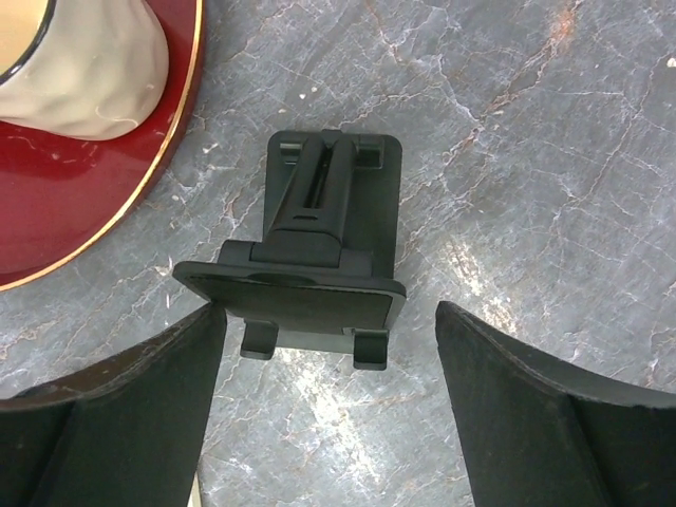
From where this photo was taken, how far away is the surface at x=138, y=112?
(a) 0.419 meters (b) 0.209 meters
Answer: b
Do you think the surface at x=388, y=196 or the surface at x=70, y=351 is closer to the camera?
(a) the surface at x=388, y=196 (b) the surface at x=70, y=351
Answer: a
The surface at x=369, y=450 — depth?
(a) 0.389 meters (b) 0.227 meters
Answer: b
